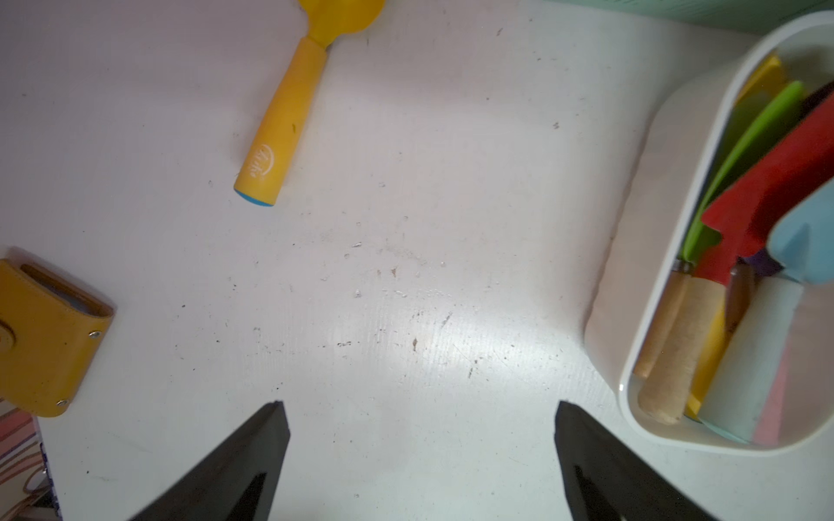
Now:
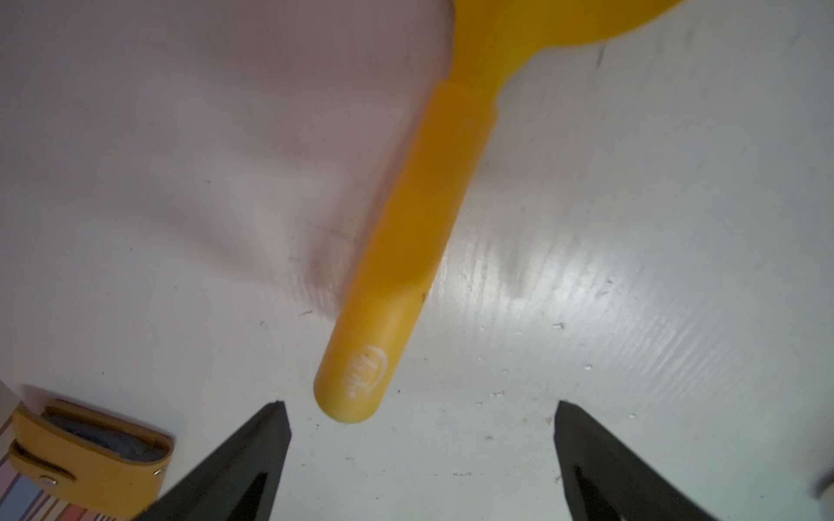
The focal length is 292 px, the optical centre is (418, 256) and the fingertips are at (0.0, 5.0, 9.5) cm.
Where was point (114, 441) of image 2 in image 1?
[67, 298]
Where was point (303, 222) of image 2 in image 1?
[238, 110]
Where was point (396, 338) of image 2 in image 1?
[279, 148]
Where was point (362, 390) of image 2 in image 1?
[259, 173]
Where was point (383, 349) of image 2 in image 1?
[272, 149]
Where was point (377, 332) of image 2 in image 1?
[269, 136]
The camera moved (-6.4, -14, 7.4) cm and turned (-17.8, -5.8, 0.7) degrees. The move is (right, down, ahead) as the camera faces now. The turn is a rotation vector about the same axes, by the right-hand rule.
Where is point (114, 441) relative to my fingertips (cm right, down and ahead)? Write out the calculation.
In image 1: (67, 298)
Lens distortion: small
With the camera's turn undone = (67, 298) rotated by (17.8, 5.8, -0.7) degrees = (131, 211)
Parallax in y = 211 - 441 = -230 px
Pixels from centre = 211 - 256 = -45 px
Depth = (focal length × move down - pixels from centre × move ahead) / parallax = (292 × (-14) - (-45) × 7.4) / (-230) = (-4088 - (-333)) / (-230) = -3755 / (-230) = 16.3 cm
Right of the camera ≈ -17.0 cm
Down from the camera ≈ 9.7 cm
Offset = (right, down, depth) - fingertips = (-17.0, 9.7, 16.3) - (0.0, 5.0, 9.5) = (-17.0, 4.7, 6.8) cm
Between the fingers? no
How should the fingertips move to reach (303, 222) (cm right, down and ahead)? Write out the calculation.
In image 1: (238, 110)
Lens distortion: small, but non-square pixels can throw off triangulation
Depth by eye ≈ 10.1 cm
Right of the camera = (x - centre x) × depth / focal length = (303 - 418) × 10.1 / 292 = -4.0 cm
Down from the camera = (y - centre y) × depth / focal length = (222 - 256) × 10.1 / 292 = -1.2 cm
Offset = (right, down, depth) - fingertips = (-4.0, -1.2, 10.1) - (0.0, 5.0, 9.5) = (-4.0, -6.2, 0.6) cm
Between the fingers? no
